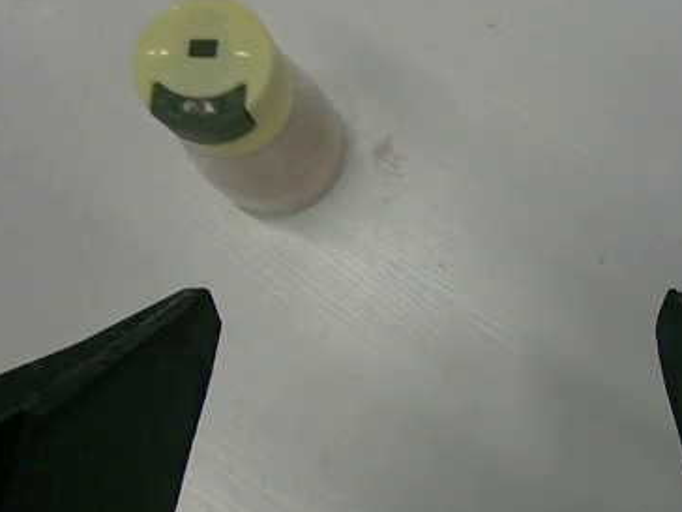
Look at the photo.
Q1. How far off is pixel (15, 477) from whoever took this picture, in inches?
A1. 3.5

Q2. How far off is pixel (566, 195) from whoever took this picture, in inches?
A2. 12.6

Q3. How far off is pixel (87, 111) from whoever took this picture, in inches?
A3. 14.0

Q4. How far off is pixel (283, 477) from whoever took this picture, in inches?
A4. 12.7

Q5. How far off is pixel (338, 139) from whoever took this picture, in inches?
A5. 12.8

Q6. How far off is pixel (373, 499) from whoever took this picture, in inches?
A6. 12.4

